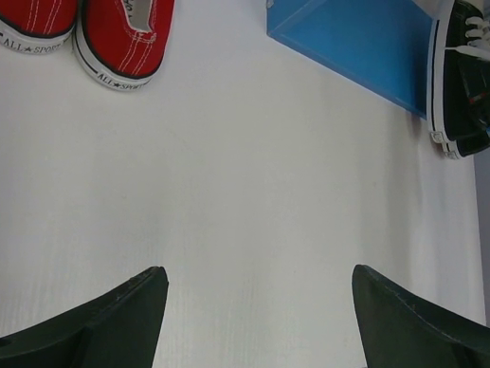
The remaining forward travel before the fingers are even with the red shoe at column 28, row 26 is 16 centimeters.
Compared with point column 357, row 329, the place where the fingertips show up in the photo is higher.
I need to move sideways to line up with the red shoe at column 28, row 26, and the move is 15 centimeters left.
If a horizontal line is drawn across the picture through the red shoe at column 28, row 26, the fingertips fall below it.
